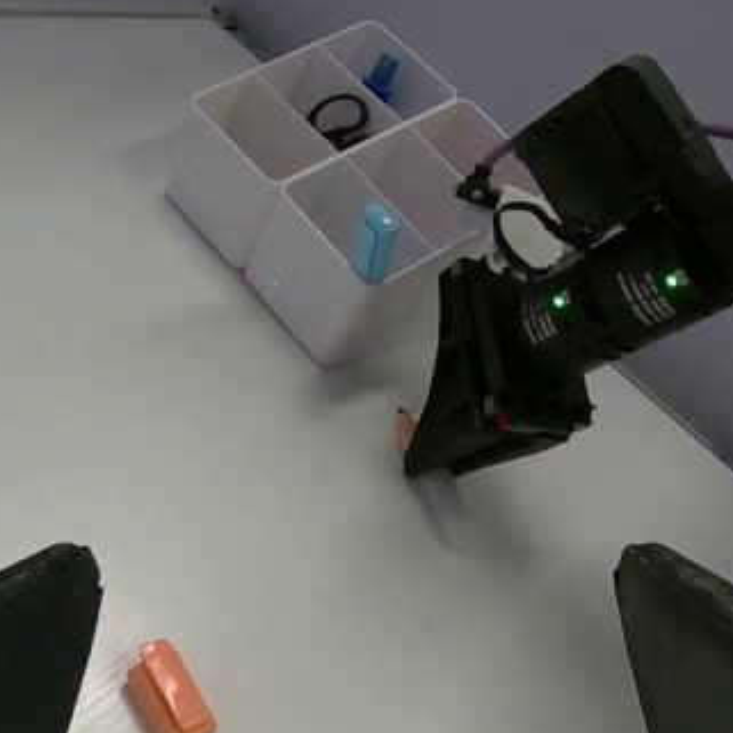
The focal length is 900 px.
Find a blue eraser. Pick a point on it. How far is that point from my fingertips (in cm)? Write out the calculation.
Where the fingertips would meet: pixel (354, 560), depth ≈ 14.9 cm
Blue eraser: pixel (375, 238), depth ≈ 49.8 cm
Ahead = object depth − fingertip depth = 49.8 − 14.9 = 34.9 cm
Right of the fingertips ≈ -0.2 cm
Down from the fingertips ≈ -14.1 cm
Straight-line distance = √(ahead² + right² + down²) = √(34.9² + (-0.2)² + (-14.1)²) = 37.6 cm
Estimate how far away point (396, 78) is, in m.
0.631
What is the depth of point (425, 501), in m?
0.530
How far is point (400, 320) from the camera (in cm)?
58.4
